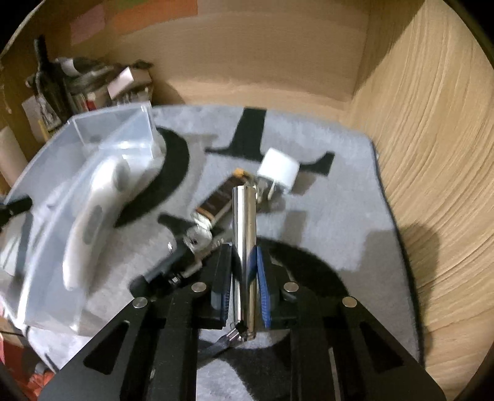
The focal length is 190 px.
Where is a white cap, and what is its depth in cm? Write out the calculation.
Pixel: (278, 167)
Edges: (262, 160), (295, 178)
Span in the image = √((295 − 262)² + (178 − 160)²) = 38 px
Actual span ≈ 3.7 cm
Depth = focal length × actual span / span in the image = 190 × 3.7 / 38 = 18.5 cm
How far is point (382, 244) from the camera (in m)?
0.158
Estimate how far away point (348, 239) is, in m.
0.166
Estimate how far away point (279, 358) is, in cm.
10.3
